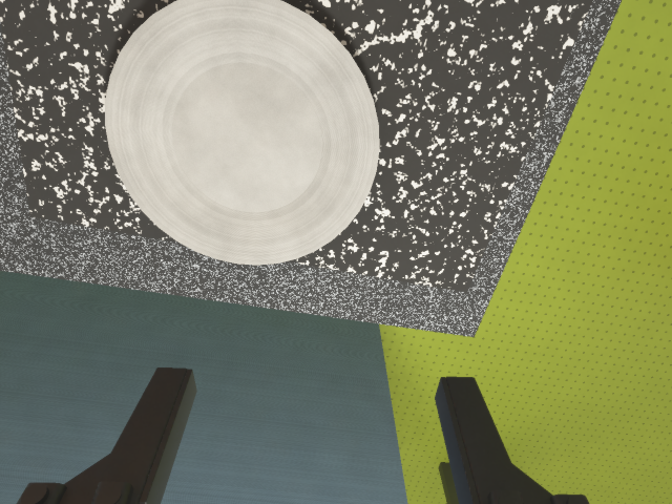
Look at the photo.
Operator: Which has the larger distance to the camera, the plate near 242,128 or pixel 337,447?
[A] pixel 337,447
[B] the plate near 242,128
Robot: [A]
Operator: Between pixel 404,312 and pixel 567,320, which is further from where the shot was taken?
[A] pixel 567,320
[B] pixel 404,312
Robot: [A]
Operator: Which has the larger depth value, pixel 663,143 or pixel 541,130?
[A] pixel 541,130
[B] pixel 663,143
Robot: [B]
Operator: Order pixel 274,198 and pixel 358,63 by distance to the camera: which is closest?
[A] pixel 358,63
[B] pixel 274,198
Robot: [A]
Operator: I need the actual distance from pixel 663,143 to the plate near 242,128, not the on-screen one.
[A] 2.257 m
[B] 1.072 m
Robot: [B]
